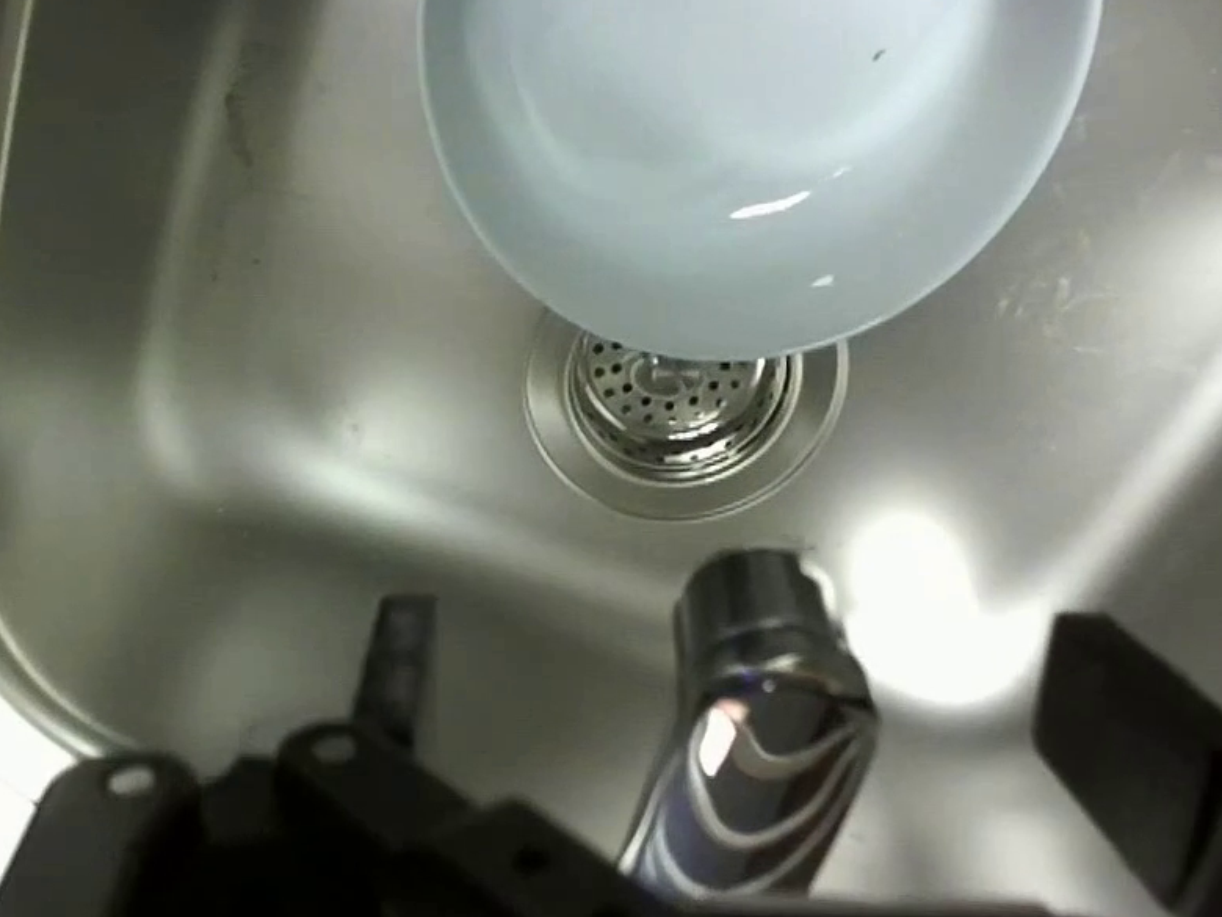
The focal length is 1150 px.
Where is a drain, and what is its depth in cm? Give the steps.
Location: (676, 438)
Opposite edges: (528, 410), (823, 437)
Apparent size = √((823 − 528)² + (437 − 410)²) = 296 px
Actual size ≈ 11.7 cm
Depth = focal length × actual size ÷ apparent size = 1150 × 11.7 ÷ 296 = 45.5 cm
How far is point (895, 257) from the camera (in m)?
0.362
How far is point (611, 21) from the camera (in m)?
0.366
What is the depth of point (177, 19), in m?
0.340
